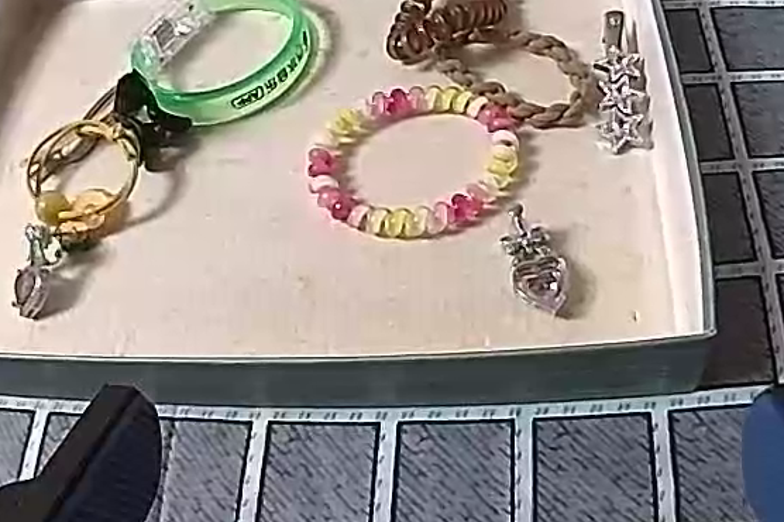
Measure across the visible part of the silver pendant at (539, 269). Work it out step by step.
Physical size ≈ 3.0 cm
Edge pixels: (528, 224), (550, 313)
Size in pixels = √((550 − 528)² + (313 − 224)²) = 92 px
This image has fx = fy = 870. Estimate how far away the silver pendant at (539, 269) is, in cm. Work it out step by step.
Distance from the camera = focal length × physical size / size in pixels = 870 × 3.0 / 92 = 28.4 cm
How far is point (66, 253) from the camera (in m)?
0.29
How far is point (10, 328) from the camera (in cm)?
27.6
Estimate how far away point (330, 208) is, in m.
0.29
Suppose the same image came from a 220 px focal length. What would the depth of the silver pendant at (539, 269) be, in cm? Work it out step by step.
Distance from the camera = focal length × physical size / size in pixels = 220 × 3.0 / 92 = 7.2 cm
